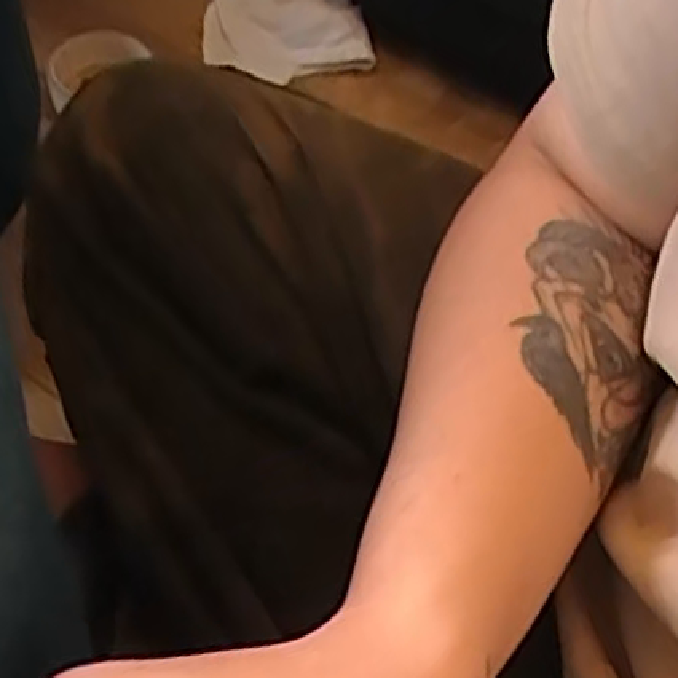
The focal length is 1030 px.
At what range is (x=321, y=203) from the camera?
0.468 meters

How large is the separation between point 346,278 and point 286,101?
0.331ft

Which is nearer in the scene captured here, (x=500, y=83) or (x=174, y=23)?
(x=500, y=83)

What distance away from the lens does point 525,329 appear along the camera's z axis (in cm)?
34.3

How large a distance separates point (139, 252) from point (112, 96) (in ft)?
0.245

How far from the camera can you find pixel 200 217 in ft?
1.459

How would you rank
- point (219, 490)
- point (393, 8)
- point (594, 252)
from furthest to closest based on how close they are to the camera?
point (393, 8)
point (219, 490)
point (594, 252)

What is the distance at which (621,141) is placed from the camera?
0.354 meters

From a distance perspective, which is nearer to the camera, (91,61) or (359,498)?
(359,498)

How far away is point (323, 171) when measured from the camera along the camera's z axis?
1.568ft

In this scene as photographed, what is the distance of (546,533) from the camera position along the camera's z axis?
315 millimetres

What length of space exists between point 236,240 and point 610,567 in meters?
0.204

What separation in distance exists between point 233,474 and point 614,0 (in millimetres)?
238

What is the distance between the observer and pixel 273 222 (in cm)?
45.4

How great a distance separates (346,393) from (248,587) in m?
0.093

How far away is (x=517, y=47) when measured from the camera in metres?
0.780

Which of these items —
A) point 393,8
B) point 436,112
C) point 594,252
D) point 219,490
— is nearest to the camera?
point 594,252

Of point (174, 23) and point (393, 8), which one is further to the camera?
point (174, 23)

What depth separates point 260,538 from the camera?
430 millimetres

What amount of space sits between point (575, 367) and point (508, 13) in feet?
1.594

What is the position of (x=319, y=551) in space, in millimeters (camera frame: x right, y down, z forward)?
(-8, 89, 431)

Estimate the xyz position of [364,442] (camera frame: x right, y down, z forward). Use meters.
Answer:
(0.011, 0.045, 0.447)

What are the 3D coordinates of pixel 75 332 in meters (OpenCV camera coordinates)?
(-0.114, -0.003, 0.446)
